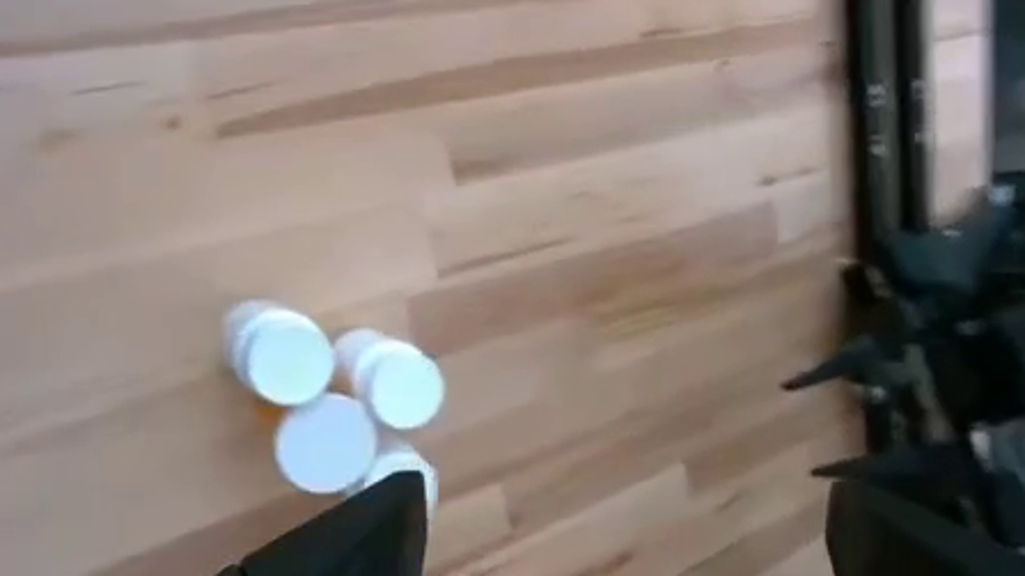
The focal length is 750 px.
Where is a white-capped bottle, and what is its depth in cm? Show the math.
Location: (324, 434)
Edge pixels: (276, 442), (377, 442)
Apparent size = 377 - 276 = 101 px
Real size ~ 4.4 cm
Distance = focal length * real size / apparent size = 750 * 4.4 / 101 = 32.7 cm
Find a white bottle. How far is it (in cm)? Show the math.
Location: (395, 377)
Edge pixels: (364, 400), (416, 348)
Apparent size = sqrt((416 - 364)**2 + (400 - 348)**2) = 74 px
Real size ~ 3.4 cm
Distance = focal length * real size / apparent size = 750 * 3.4 / 74 = 34.5 cm
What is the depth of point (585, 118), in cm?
44.7
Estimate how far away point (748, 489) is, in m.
0.59
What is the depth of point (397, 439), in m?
0.41
